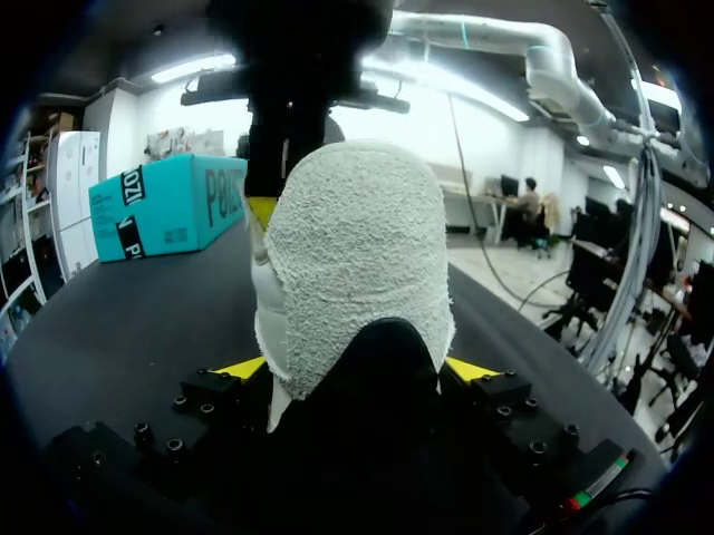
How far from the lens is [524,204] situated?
3050mm

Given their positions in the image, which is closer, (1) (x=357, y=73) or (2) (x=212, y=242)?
(1) (x=357, y=73)

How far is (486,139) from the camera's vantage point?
10.573 feet

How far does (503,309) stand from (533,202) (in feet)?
13.124

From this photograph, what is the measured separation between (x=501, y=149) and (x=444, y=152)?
4.612 feet

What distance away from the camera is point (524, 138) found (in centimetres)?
334.1

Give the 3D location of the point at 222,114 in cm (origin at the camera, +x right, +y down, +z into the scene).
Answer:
(-172.8, -203.4, 212.1)

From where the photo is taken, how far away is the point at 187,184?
0.267 m

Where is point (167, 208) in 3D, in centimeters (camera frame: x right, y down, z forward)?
(-29.9, -10.2, 27.1)

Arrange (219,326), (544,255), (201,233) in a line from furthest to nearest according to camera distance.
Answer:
(544,255), (201,233), (219,326)

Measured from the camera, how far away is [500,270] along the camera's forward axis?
237.5cm

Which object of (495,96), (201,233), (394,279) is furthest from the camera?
(495,96)

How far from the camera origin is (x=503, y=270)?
7.814ft

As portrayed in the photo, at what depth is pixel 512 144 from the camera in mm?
3355

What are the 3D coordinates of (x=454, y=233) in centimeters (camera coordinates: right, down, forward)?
(160.7, -66.7, 366.3)

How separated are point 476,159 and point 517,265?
2002 millimetres

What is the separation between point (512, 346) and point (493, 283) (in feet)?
7.410

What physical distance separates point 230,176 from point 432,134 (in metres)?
3.484

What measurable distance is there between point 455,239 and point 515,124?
9.610ft

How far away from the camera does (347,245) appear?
0.061m

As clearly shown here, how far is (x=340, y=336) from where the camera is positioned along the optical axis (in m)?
0.065

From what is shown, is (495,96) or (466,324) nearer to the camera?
(466,324)
